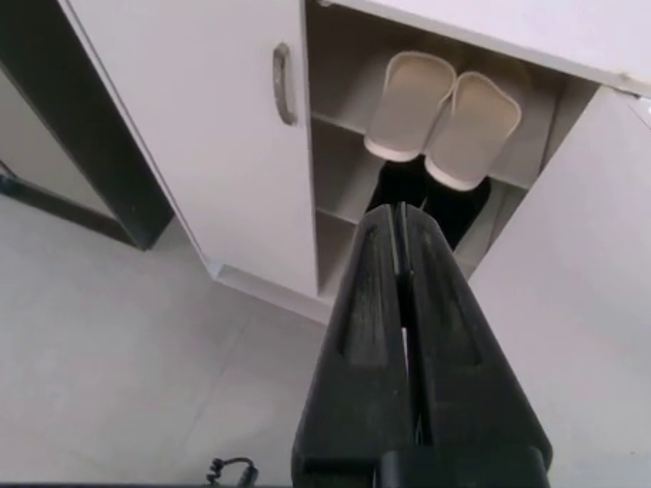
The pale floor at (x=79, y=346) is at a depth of 108.5 cm.
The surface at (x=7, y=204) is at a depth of 123.5 cm.
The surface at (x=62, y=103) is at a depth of 84.1 cm.
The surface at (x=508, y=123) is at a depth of 60.9 cm.
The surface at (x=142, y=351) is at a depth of 107.4 cm.
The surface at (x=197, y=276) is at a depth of 115.8 cm.
